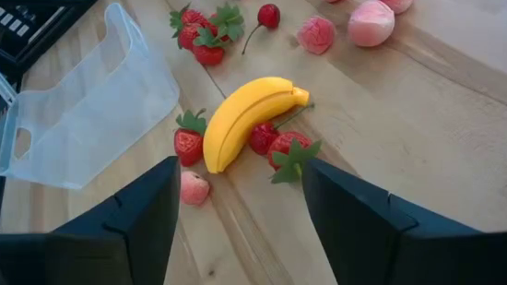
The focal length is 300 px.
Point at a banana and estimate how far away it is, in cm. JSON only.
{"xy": [244, 123], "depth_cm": 23.0}
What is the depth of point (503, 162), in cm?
15.4
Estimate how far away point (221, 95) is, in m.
0.294
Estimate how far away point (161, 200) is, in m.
0.077
